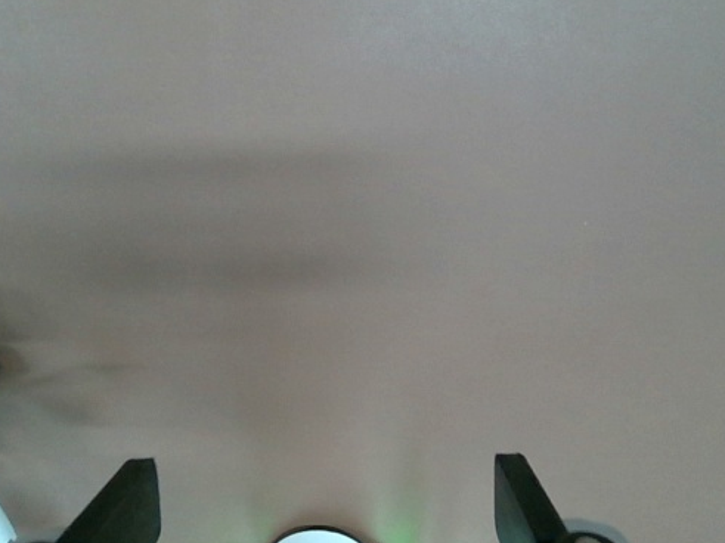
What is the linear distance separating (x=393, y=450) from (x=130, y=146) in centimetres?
43.9

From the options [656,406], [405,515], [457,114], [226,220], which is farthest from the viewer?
[405,515]

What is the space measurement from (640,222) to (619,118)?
10.7 centimetres

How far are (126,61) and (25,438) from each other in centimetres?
45.9

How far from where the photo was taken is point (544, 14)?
0.508m

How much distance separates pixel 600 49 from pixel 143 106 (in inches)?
17.03

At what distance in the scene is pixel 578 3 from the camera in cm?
50.4

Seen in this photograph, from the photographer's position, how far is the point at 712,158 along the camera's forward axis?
0.547 meters

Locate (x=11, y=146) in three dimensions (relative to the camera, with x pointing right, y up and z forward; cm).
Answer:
(-34.9, 12.4, 56.2)

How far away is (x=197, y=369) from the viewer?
642mm

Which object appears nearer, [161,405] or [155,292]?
[155,292]

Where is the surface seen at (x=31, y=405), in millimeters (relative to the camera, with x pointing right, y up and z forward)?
(-384, -155, 663)

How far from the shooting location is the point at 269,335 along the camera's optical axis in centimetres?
62.5

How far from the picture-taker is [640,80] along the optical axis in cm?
52.5

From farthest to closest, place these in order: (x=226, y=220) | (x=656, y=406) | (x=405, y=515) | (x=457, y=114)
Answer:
(x=405, y=515), (x=656, y=406), (x=226, y=220), (x=457, y=114)

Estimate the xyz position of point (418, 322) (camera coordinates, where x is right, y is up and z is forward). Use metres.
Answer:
(0.060, -0.054, 0.615)

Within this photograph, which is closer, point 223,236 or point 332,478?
point 223,236

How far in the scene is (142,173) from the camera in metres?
0.568

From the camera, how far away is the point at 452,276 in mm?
596

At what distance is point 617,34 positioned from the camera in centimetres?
51.2

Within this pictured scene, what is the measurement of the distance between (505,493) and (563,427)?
1.855ft

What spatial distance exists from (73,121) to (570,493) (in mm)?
686

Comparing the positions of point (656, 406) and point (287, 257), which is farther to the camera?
point (656, 406)
